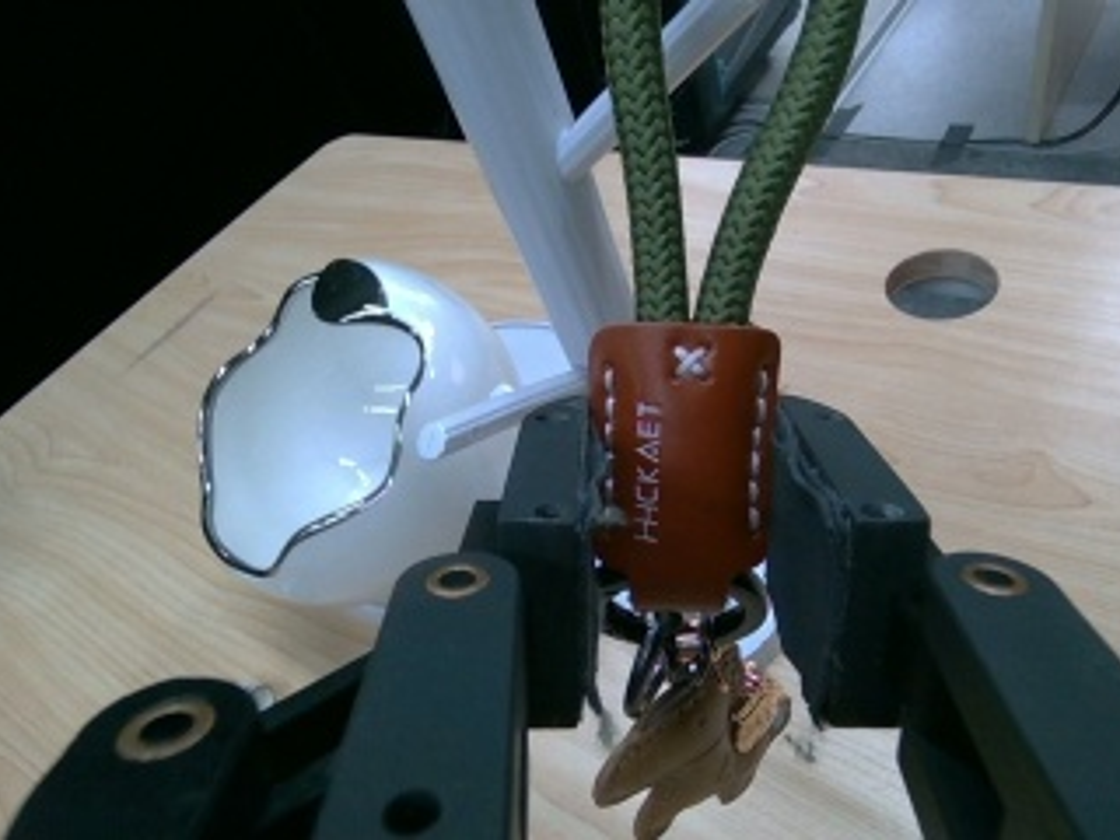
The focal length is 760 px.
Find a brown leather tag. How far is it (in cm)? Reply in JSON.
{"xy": [684, 376], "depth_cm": 8.7}
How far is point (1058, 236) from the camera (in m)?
0.355
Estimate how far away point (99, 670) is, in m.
0.349
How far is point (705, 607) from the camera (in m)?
0.093
